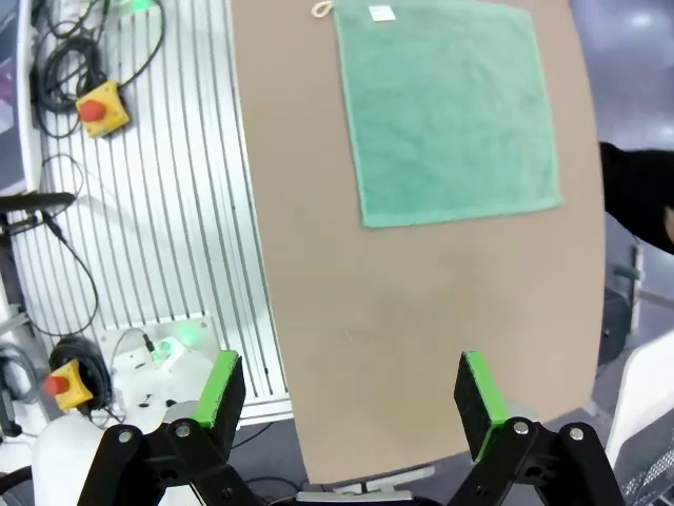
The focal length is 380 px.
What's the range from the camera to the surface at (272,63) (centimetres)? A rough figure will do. 47 centimeters
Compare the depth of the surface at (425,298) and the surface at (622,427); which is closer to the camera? the surface at (425,298)
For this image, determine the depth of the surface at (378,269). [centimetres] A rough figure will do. 54 centimeters
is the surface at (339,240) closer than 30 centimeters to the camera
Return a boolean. false
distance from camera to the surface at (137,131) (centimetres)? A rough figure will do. 58 centimeters
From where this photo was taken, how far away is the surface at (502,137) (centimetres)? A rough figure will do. 53 centimeters
